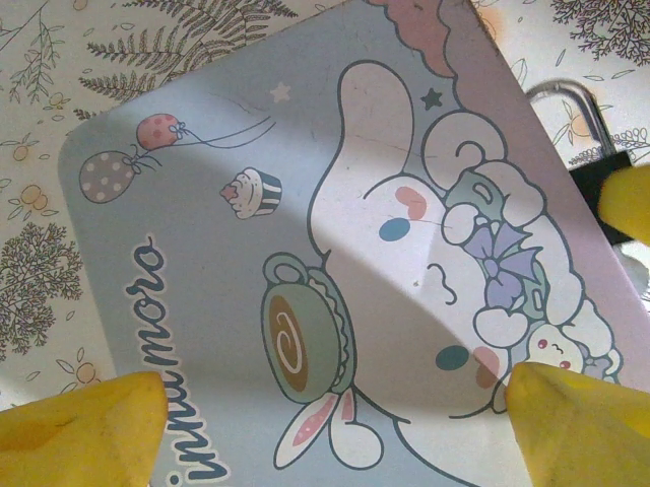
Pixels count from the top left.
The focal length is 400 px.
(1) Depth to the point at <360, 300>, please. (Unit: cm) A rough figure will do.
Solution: ~10cm
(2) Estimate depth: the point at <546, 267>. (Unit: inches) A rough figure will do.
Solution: ~4in
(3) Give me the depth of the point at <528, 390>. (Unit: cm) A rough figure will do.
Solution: ~8cm
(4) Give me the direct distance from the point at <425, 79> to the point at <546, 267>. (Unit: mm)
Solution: ~57mm
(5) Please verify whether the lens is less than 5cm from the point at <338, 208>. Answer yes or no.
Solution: no
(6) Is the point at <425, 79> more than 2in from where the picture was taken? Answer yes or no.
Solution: yes
